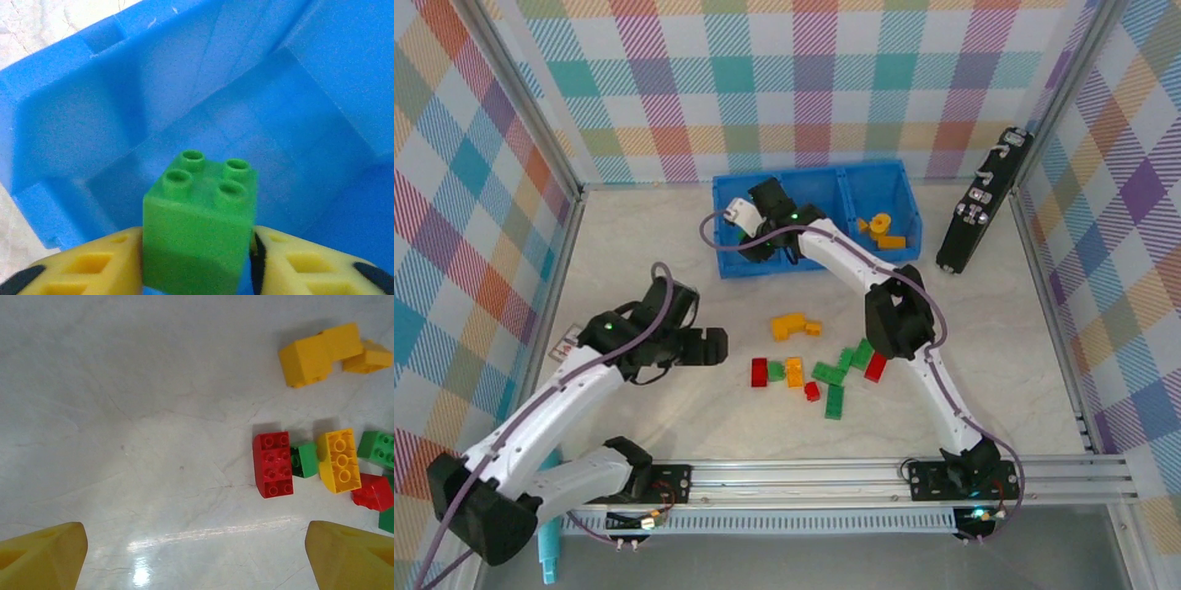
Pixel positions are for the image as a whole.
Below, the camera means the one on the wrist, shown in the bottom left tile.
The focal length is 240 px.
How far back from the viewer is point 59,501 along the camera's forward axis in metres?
0.222

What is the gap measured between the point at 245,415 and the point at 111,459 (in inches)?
5.53

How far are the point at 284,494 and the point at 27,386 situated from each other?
262 mm

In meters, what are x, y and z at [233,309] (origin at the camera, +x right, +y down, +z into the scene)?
(0.041, -0.138, 0.246)

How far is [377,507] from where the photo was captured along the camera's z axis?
0.246m

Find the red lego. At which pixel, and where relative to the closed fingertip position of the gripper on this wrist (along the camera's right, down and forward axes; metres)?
(272, 464), offset (0.076, -0.015, 0.143)

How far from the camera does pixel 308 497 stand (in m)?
0.264

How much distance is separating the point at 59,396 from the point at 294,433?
237 mm

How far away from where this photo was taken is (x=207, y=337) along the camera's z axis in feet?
0.796

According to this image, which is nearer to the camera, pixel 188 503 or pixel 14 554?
pixel 14 554

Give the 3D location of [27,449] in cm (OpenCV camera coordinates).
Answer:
(-15.0, 0.6, 21.7)

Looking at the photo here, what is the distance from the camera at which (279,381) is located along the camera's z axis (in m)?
0.256

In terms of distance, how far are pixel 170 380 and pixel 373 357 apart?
203mm

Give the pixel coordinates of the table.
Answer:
[122, 387]

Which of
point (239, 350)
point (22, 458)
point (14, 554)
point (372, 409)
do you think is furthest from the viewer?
point (372, 409)

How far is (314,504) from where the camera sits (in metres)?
0.265

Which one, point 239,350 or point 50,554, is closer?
point 50,554

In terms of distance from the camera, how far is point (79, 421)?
0.224m

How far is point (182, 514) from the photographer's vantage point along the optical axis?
0.241m
